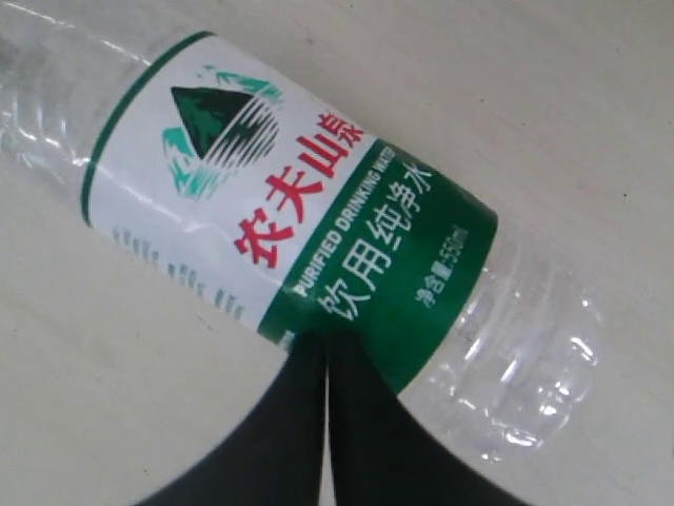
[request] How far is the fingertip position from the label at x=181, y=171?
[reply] About 0.060m.
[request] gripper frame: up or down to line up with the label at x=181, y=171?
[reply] Up.
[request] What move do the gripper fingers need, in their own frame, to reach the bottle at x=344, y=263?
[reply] Right by 0.003m, up by 0.025m, forward by 0.005m.
